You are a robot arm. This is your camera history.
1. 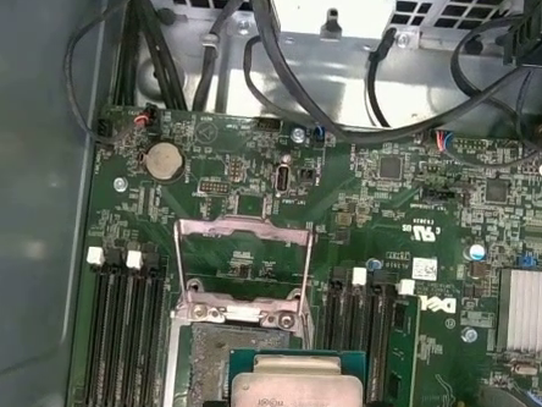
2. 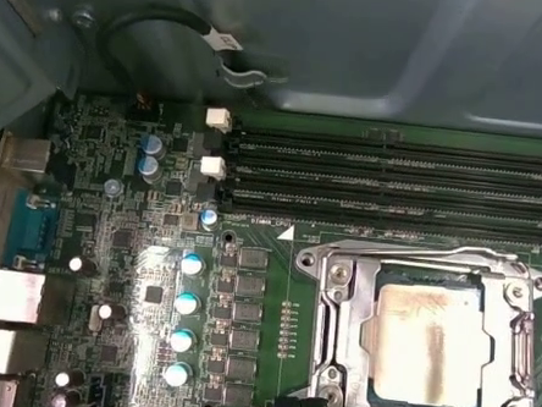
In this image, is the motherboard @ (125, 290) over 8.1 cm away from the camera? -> yes
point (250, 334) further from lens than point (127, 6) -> yes
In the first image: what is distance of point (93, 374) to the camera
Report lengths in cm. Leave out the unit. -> 24.9
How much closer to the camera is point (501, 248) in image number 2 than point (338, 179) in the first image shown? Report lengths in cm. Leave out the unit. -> 7.0
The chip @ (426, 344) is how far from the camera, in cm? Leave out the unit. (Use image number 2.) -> 17.7
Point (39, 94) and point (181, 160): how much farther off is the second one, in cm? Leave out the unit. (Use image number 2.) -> 4.8
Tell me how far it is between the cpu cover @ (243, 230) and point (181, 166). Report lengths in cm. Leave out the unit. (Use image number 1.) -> 4.8
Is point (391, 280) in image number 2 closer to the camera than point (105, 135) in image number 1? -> yes
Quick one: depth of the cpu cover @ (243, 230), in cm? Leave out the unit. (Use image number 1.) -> 26.1
